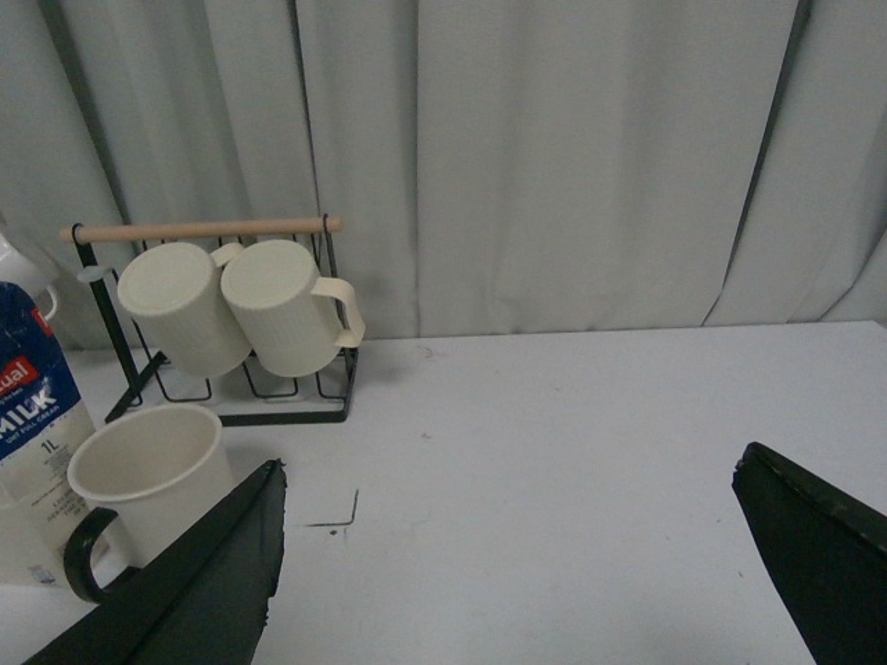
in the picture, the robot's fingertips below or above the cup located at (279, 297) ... below
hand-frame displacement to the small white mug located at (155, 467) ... left 22.2 cm, down 21.5 cm and forward 22.6 cm
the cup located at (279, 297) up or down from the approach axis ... down
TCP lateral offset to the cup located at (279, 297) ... left 13.4 cm
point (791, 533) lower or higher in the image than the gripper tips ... lower
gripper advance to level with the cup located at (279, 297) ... 30.1 cm
